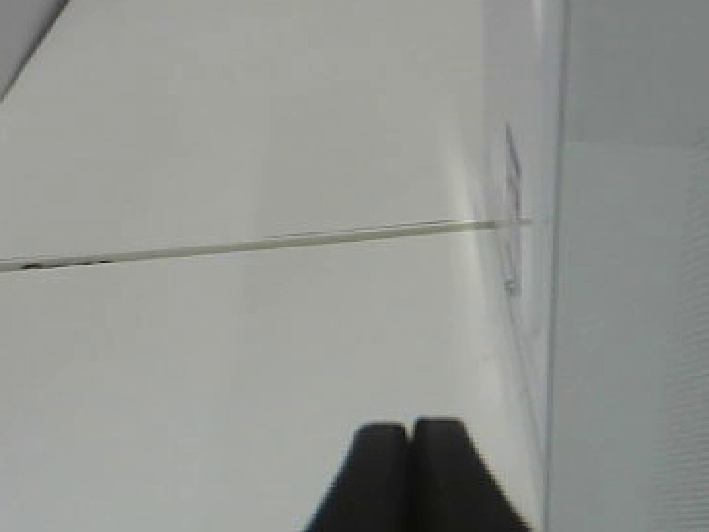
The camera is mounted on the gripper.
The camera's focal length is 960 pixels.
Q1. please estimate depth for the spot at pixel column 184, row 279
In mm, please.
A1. About 548 millimetres

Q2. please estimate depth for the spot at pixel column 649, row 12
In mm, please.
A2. About 219 millimetres

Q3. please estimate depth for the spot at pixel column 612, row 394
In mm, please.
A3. About 291 millimetres

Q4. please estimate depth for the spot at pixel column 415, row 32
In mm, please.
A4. About 792 millimetres

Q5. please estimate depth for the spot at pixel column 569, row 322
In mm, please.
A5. About 296 millimetres

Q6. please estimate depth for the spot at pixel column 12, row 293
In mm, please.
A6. About 556 millimetres

